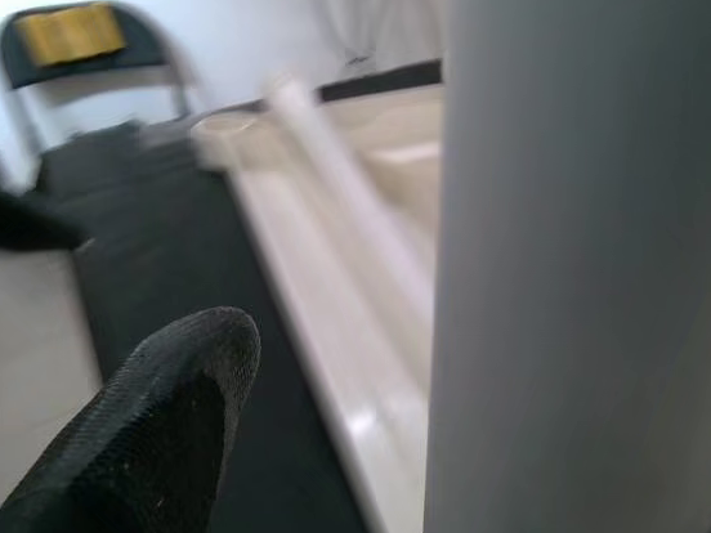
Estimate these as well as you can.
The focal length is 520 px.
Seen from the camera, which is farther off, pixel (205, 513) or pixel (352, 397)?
Pixel (352, 397)
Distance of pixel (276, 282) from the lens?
33.9cm
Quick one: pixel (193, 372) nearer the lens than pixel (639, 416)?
No
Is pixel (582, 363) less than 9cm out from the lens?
Yes
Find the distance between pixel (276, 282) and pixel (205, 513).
27.2cm
